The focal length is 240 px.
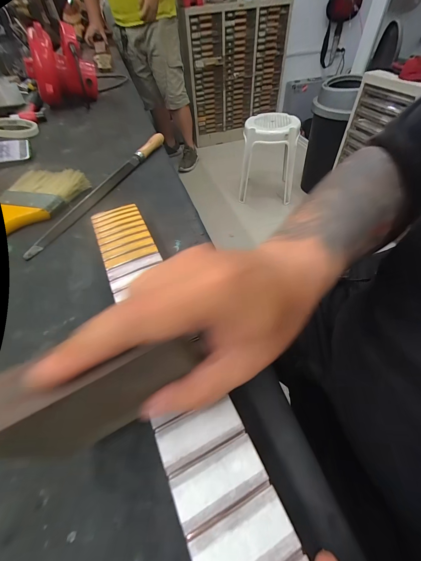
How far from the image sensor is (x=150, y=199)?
35.6cm

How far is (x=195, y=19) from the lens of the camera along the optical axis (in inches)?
72.95

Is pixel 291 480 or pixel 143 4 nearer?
pixel 291 480

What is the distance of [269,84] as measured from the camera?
2.08 metres

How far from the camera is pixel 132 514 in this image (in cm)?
14.3

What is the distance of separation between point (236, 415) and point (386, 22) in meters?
2.21

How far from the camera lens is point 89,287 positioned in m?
0.26

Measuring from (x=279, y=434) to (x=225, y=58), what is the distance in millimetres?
2630

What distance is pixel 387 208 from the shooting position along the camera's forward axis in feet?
0.71

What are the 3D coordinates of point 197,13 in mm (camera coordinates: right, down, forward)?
(-105, -2088, 1852)

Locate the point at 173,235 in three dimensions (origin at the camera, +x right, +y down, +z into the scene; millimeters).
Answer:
(-47, -58, 303)

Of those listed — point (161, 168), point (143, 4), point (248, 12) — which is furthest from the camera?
point (248, 12)

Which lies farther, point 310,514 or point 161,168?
point 161,168

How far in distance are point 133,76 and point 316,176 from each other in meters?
1.63

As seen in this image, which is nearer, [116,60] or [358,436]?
[358,436]

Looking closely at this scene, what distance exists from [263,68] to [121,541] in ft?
8.88

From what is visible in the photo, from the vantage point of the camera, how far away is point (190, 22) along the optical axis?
188.4 cm

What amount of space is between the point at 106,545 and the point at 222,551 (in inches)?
2.84

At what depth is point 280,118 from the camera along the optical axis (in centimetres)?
140.6

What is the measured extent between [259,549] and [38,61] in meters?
0.99

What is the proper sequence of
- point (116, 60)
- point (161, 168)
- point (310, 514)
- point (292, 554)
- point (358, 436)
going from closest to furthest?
point (292, 554) → point (310, 514) → point (358, 436) → point (161, 168) → point (116, 60)

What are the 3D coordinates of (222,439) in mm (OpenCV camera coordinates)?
(7, 94, 140)

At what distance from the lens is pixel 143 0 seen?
4.928 ft
